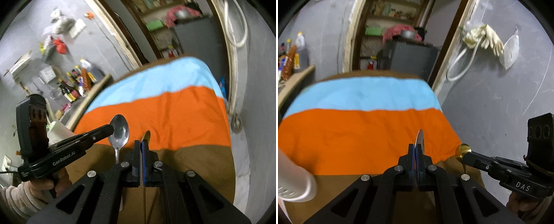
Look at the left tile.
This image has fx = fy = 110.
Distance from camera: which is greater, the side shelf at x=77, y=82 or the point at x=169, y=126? the side shelf at x=77, y=82
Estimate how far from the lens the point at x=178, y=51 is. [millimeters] roughly 1297 millimeters
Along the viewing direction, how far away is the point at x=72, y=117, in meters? roughly 0.584 meters
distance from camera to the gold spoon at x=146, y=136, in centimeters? roughly 12.7 centimeters
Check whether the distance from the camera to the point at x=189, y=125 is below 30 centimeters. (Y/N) Y
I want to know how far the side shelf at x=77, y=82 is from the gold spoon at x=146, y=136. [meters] roughly 1.000 meters
